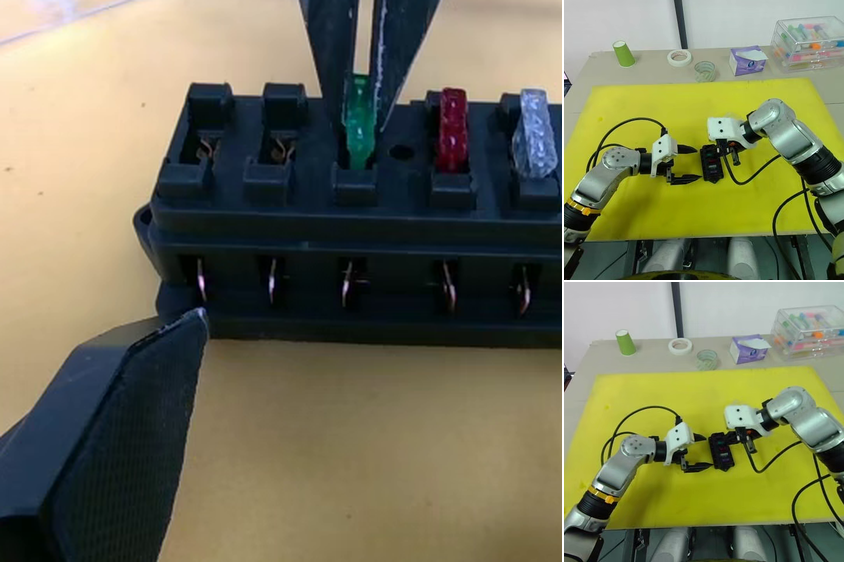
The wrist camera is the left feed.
Operator: Out of the spot at pixel (242, 477) and the spot at pixel (175, 468), which one is the farther away?
(a) the spot at pixel (242, 477)
(b) the spot at pixel (175, 468)
Robot: (a) the spot at pixel (242, 477)
Operator: How far is the spot at pixel (296, 439) from where the picture was taken?
(a) 2 in
(b) 4 in
Robot: (b) 4 in
Operator: Which of the spot at pixel (276, 282) and the spot at pixel (139, 344) is at the front, depth-wise?
(a) the spot at pixel (276, 282)
(b) the spot at pixel (139, 344)
Robot: (b) the spot at pixel (139, 344)
Operator: How far from the spot at pixel (276, 282) is the spot at pixel (296, 439)? A rough figure will do.
Robot: 1 in
Operator: How far apart, point to point, are the spot at pixel (175, 468) and the spot at pixel (242, 477)? A rough figure will do.
Robot: 1 in
Operator: Report the depth value at the spot at pixel (223, 200).
(a) 9 in
(b) 2 in
(c) 4 in
(d) 1 in
Robot: (c) 4 in
